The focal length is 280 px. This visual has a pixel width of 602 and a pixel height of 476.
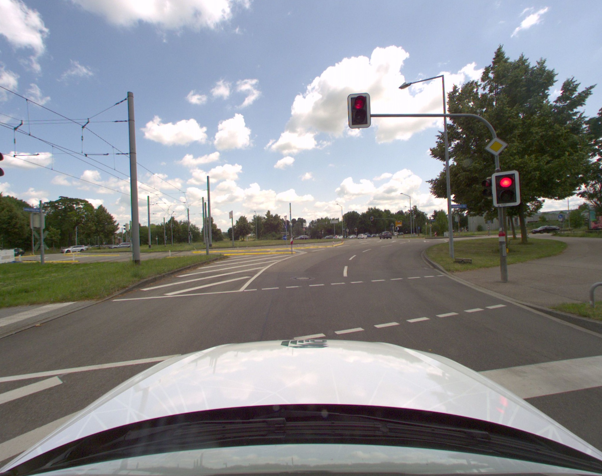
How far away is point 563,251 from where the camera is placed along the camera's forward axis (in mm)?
16220

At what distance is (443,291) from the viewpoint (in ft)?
23.9

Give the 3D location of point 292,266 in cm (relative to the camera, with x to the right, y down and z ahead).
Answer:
(-40, 129, 1323)

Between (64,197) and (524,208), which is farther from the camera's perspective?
(64,197)

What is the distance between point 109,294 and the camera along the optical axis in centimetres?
722

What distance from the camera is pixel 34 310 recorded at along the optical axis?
606 centimetres

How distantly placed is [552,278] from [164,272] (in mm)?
12589

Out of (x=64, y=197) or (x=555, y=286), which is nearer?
(x=555, y=286)

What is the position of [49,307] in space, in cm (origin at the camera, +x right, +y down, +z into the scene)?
(-565, 152, 632)

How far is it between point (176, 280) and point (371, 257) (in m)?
11.3

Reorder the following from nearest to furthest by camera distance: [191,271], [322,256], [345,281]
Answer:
1. [345,281]
2. [191,271]
3. [322,256]

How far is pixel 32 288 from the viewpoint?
892 centimetres

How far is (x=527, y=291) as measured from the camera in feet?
22.9

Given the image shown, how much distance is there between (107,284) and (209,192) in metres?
27.8

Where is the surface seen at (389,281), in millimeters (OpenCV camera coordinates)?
(2754, 1330, 8736)

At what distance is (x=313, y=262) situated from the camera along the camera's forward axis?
589 inches

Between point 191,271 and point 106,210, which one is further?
point 106,210

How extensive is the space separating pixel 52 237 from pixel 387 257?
74601 mm

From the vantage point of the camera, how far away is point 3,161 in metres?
4.91

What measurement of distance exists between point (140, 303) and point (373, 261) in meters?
11.1

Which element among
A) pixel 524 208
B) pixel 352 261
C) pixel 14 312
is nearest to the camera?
pixel 14 312

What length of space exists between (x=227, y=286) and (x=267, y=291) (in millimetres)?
1515

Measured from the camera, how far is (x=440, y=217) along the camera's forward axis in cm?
6734
